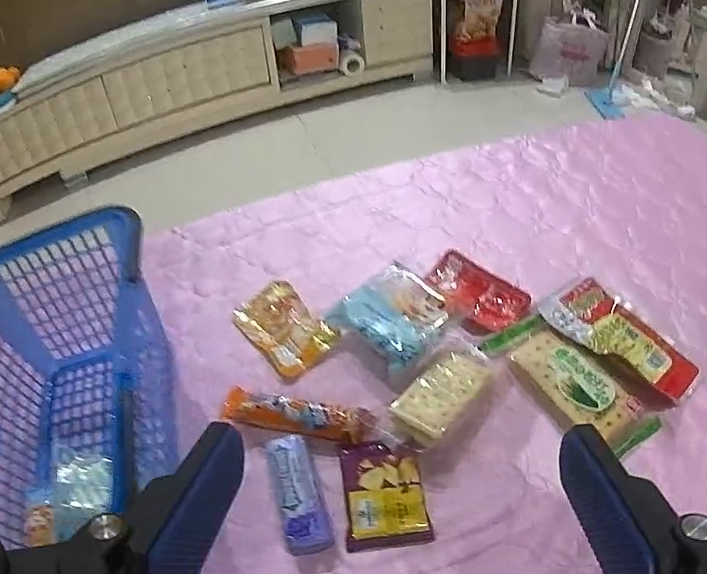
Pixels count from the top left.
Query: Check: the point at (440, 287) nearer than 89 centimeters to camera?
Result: yes
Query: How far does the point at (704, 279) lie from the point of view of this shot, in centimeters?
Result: about 39.1 centimeters
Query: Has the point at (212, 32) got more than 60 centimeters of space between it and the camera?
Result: yes
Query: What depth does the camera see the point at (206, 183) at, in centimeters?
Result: about 139.2 centimeters
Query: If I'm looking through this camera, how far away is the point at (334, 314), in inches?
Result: about 14.9 inches
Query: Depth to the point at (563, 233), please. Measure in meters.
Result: about 0.455 meters
